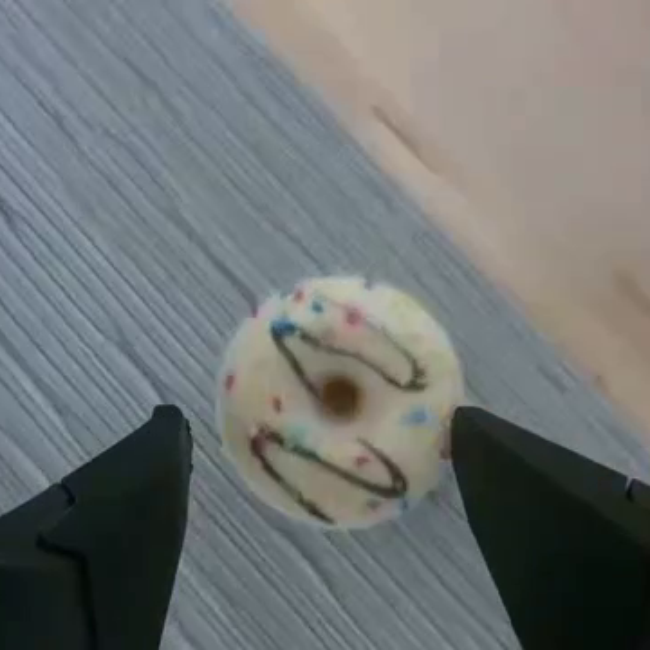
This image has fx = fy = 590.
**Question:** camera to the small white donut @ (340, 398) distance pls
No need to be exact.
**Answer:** 11 centimetres

